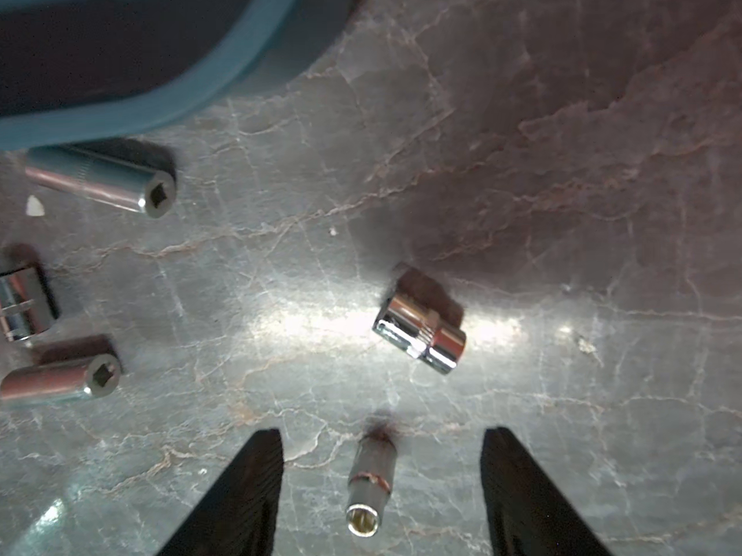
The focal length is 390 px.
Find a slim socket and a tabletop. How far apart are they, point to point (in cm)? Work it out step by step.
Slim socket: pixel (372, 486), depth ≈ 13.8 cm
Tabletop: pixel (669, 251), depth ≈ 12.3 cm
Gap across the image ≈ 12.3 cm
Depth gap = 13.8 − 12.3 = 1.5 cm
Straight-line distance = √(gap across the image² + depth gap²) = √(12.3² + 1.5²) = 12.4 cm
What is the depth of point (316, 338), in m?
0.152
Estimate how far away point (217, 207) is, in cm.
14.6
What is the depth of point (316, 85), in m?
0.130
